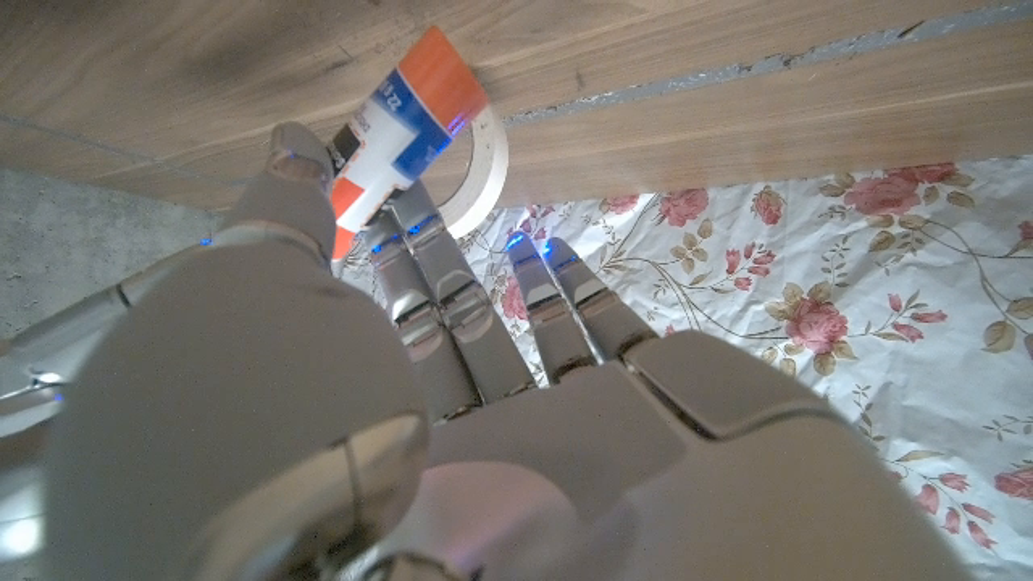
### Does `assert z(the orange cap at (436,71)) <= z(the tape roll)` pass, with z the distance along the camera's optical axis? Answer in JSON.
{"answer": "yes"}

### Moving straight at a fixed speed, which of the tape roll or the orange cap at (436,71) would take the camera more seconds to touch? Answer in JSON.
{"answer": "the tape roll"}

